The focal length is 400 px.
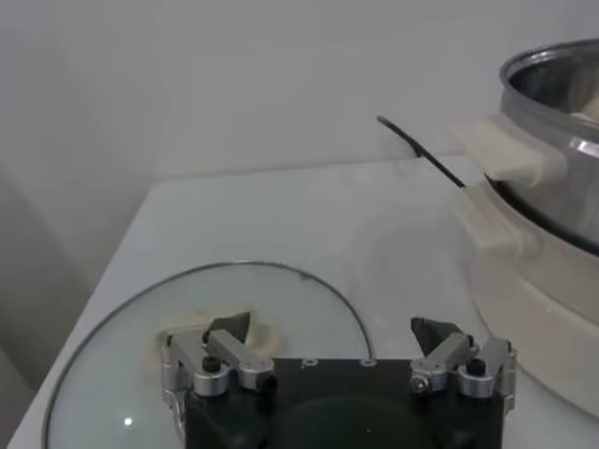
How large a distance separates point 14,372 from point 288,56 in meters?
0.709

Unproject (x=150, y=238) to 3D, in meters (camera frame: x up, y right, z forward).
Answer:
(-0.019, -0.202, 0.551)

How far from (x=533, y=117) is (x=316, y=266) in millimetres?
286

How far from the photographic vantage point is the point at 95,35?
0.558 m

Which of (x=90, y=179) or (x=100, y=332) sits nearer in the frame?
(x=100, y=332)

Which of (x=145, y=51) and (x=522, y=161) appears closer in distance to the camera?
(x=522, y=161)

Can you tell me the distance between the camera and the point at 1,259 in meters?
0.747

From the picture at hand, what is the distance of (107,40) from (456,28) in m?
0.495

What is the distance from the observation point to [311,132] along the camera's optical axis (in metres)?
0.654

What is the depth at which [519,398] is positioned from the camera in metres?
0.327

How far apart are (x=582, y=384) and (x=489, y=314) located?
93mm

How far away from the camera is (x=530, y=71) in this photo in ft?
1.136

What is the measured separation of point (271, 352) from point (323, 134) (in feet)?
1.346

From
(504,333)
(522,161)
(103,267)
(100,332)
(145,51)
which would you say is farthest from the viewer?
(103,267)

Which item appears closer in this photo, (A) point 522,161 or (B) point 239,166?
(A) point 522,161

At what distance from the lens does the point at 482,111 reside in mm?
648

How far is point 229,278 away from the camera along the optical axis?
18.28 inches

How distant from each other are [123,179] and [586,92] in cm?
64.6

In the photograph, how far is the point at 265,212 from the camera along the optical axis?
58.3cm

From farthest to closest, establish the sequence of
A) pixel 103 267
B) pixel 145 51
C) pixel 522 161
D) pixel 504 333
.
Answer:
1. pixel 103 267
2. pixel 145 51
3. pixel 504 333
4. pixel 522 161

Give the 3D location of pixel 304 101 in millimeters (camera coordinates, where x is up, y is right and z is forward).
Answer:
(191, 8, 626)

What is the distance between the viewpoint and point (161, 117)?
2.055ft

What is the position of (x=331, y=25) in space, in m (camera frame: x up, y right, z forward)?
(0.282, 0.045, 0.566)
